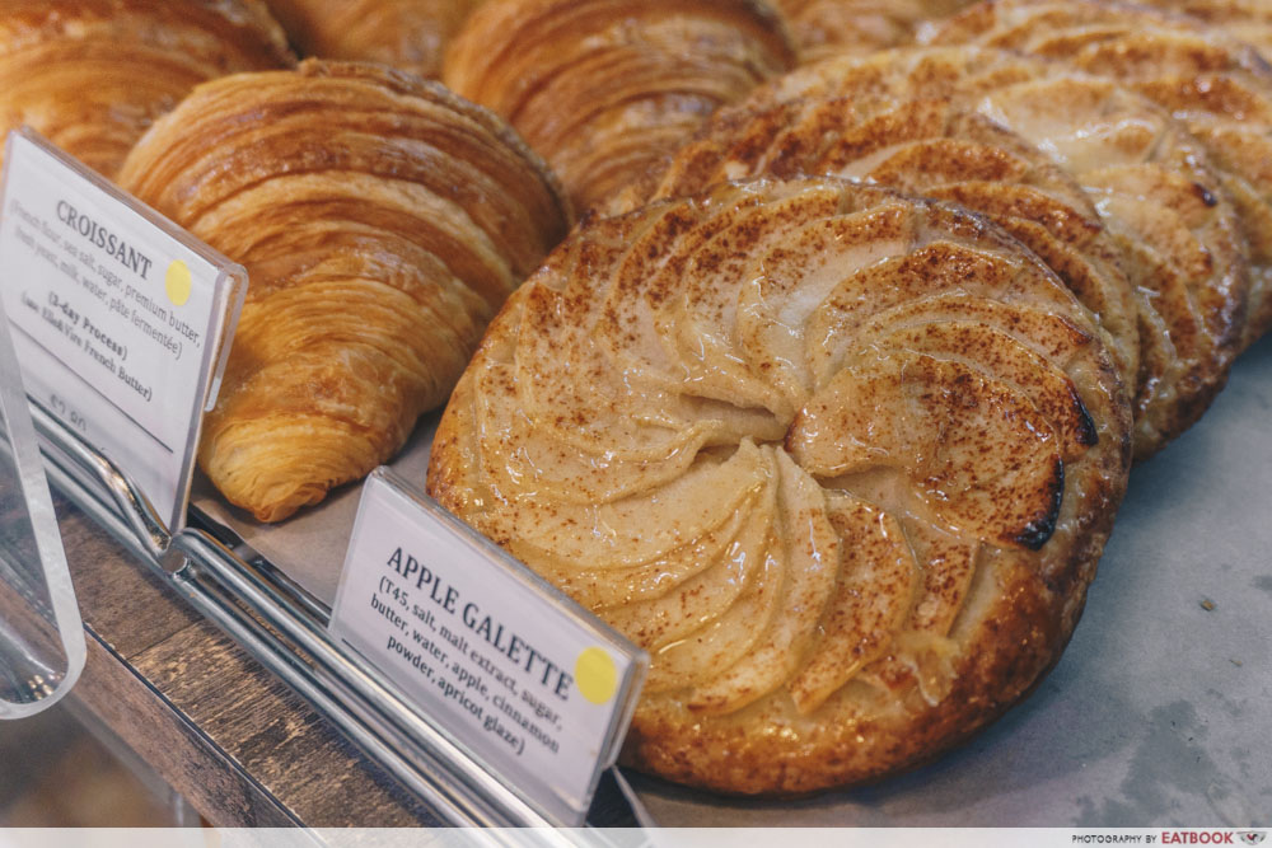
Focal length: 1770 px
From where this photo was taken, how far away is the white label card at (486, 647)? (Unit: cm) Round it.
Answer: 29 centimeters
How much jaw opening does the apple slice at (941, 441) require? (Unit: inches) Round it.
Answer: 1 inch
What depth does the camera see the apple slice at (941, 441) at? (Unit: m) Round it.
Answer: 0.32 meters
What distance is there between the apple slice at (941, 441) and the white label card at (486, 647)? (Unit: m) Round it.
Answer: 0.09 meters
